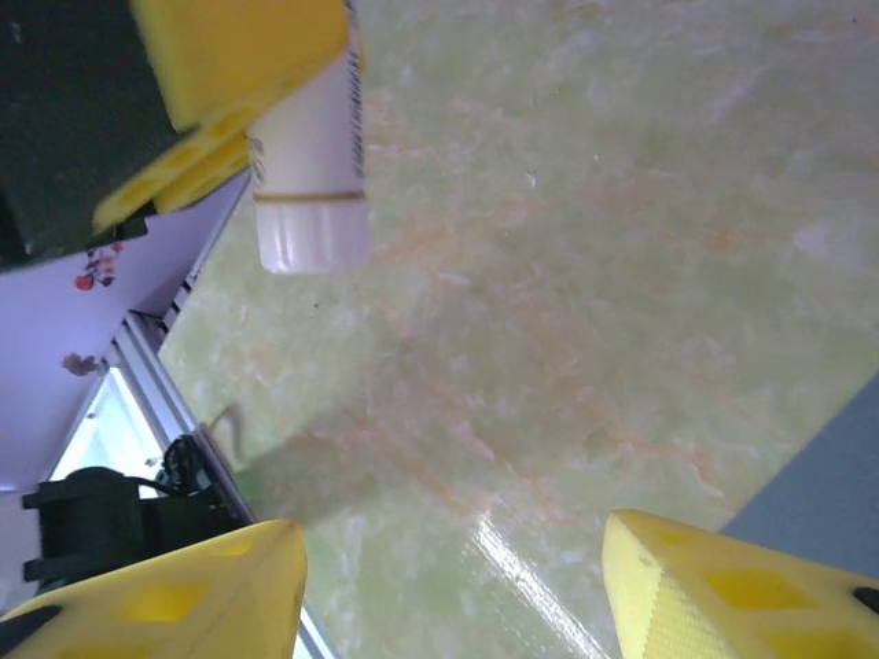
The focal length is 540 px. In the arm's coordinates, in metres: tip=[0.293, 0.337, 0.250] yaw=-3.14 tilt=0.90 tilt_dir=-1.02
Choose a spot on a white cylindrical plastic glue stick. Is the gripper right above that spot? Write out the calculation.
White cylindrical plastic glue stick: pixel (306, 143)
Going straight down, the gripper lands at: (699, 505)
Error right in the image ≈ -0.018 m
Error up in the image ≈ 0.076 m
Image right, in the arm's axes = (cos(yaw), sin(yaw)) = (cos(-3.14), sin(-3.14)) = (-1.000, -0.002)
Image up, in the arm's axes = (-sin(yaw), cos(yaw)) = (0.002, -1.000)
Move = error right * image right + error up * image up = -0.018 * (-1.000, -0.002) + 0.076 * (0.002, -1.000) = (0.018, -0.076) m
Target = tip + move = (0.293, 0.337) + (0.018, -0.076) = (0.311, 0.261) m
Length of the move = sqrt(0.018^2 + (-0.076)^2) = 0.078 m
Lined up (within 0.02 m)? 0.078 >= 0.02, so no
